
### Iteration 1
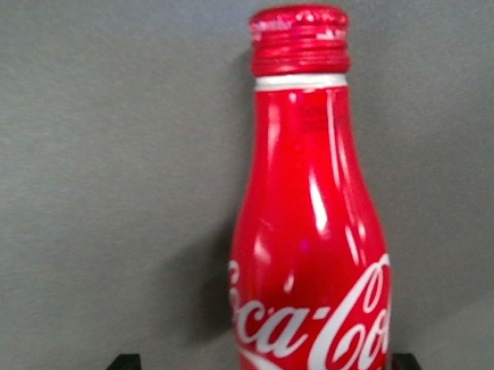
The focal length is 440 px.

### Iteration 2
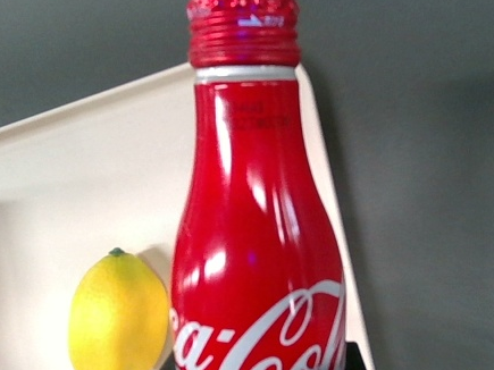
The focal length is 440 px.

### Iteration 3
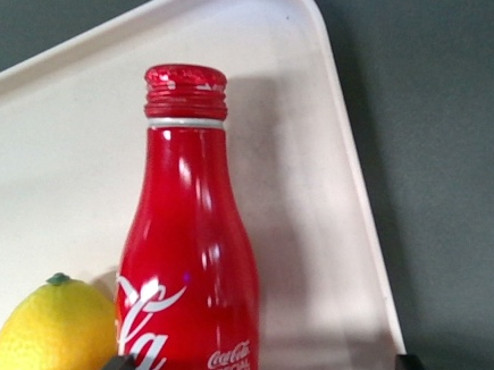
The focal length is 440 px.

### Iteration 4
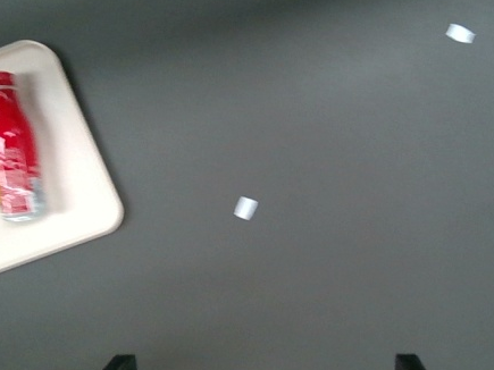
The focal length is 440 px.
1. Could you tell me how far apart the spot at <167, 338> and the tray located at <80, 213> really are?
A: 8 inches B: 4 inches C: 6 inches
A
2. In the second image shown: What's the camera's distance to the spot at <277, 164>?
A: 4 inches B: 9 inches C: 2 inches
A
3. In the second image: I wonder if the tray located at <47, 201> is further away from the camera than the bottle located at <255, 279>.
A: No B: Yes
B
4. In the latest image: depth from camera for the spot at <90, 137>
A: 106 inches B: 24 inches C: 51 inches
B
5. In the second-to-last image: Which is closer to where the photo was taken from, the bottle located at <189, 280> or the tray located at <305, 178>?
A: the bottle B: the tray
A
